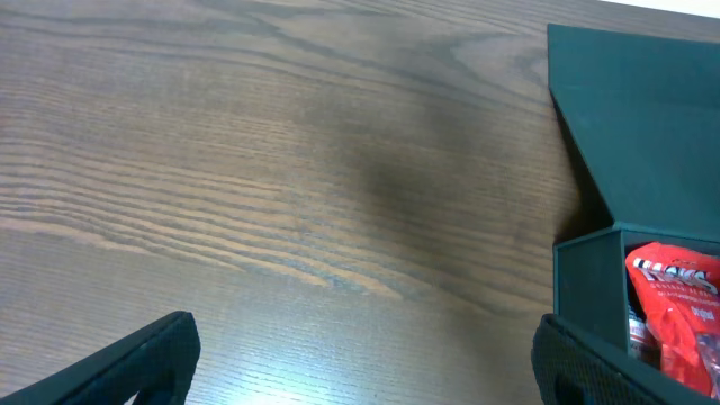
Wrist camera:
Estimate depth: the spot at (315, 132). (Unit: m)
0.348 meters
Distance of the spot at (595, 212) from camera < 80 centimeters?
yep
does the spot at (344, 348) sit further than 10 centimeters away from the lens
yep
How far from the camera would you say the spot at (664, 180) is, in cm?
27.8 centimeters
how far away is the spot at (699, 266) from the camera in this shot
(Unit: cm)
27.7 centimeters
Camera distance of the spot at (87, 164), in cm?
33.3 centimeters
